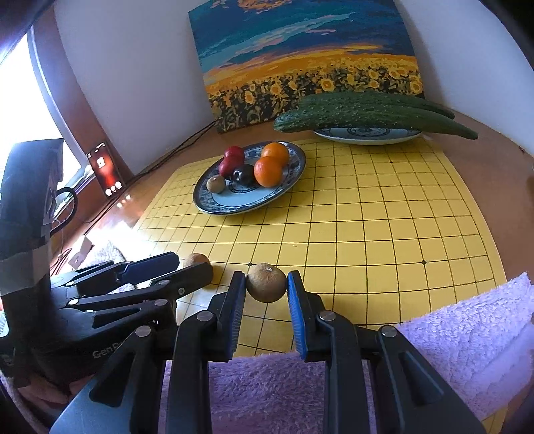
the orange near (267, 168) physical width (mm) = 30
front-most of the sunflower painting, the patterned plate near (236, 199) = patterned plate
